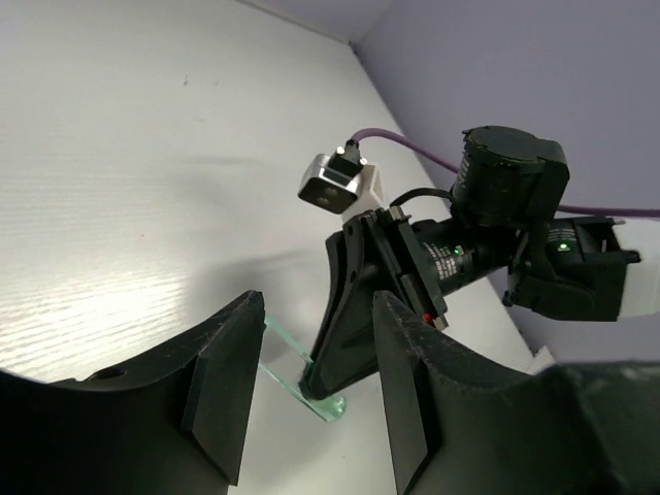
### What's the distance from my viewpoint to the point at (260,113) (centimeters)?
49.5

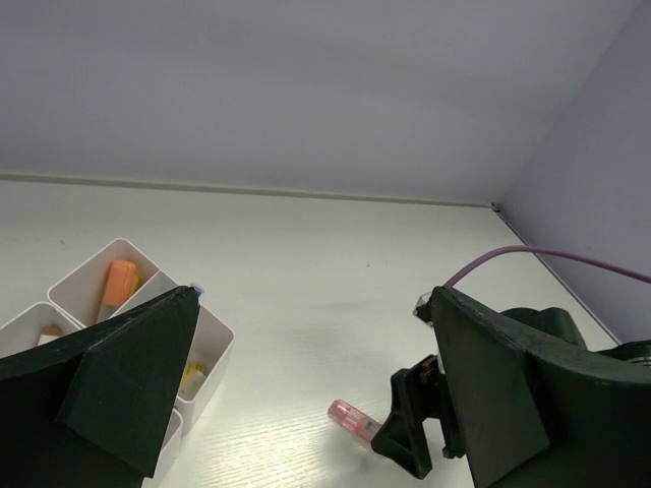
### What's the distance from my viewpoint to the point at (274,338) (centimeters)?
52.2

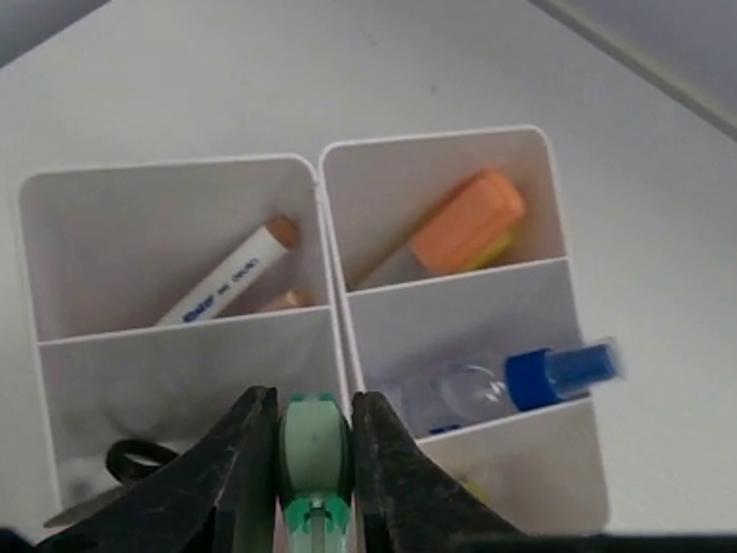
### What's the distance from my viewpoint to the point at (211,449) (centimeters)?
10.4

